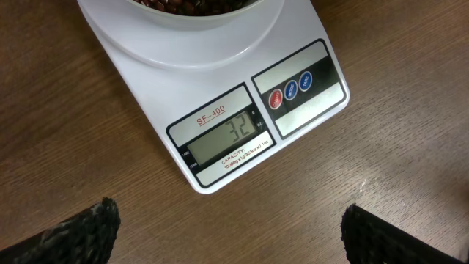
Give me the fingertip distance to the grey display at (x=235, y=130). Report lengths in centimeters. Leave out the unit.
9.3
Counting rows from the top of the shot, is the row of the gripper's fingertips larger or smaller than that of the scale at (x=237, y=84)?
Larger
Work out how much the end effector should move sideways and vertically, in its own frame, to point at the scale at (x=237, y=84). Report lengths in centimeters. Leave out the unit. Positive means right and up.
(0.2, 2.6)
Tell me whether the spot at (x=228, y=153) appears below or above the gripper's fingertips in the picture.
Above
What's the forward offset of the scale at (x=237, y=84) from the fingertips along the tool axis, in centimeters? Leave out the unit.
10.4
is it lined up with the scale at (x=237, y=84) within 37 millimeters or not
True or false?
True
